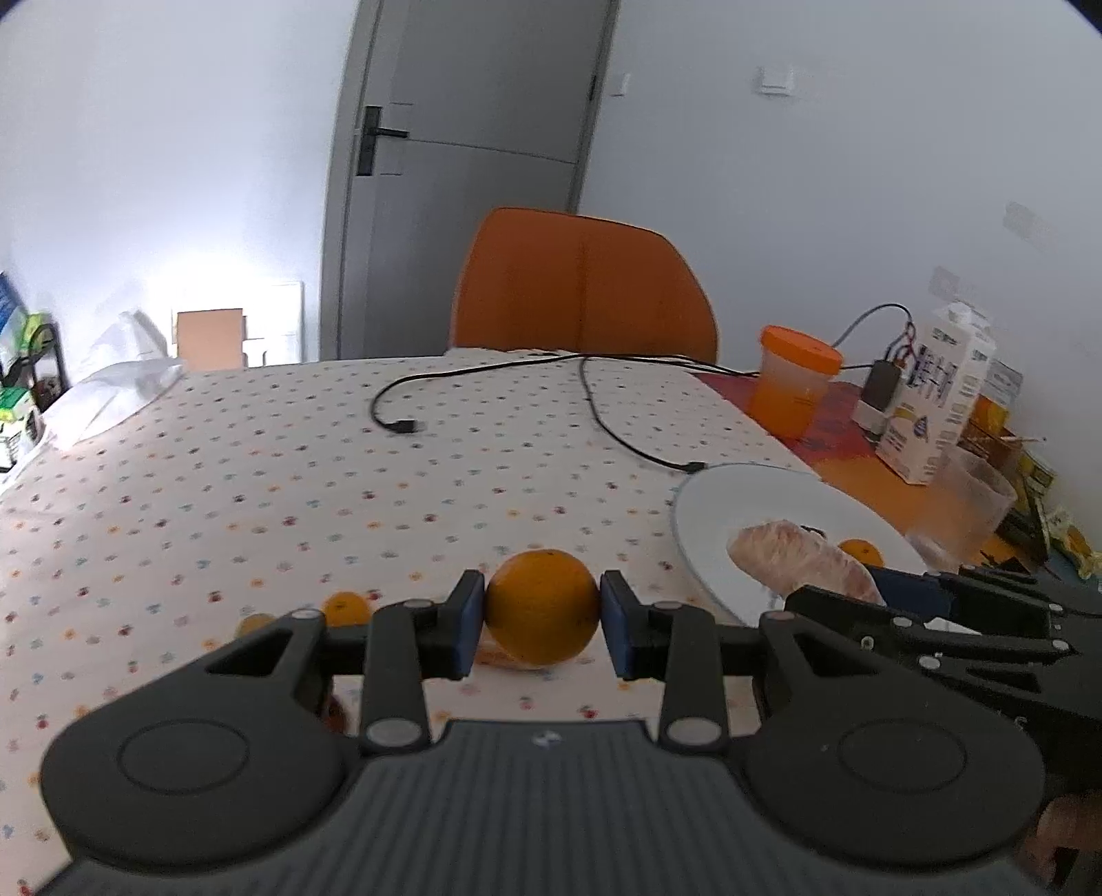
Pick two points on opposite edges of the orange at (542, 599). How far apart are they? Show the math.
True size: about 3.3 cm
Opposite edges: (542, 549), (542, 665)
Size in pixels = 665 - 549 = 116 px
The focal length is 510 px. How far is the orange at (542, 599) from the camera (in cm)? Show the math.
Distance from the camera = focal length * true size / size in pixels = 510 * 3.3 / 116 = 14.5 cm
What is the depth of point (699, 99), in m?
1.095
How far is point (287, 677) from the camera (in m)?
0.067
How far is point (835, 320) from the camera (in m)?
0.896
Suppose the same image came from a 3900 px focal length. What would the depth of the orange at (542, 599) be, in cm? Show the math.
Distance from the camera = focal length * true size / size in pixels = 3900 * 3.3 / 116 = 110.9 cm
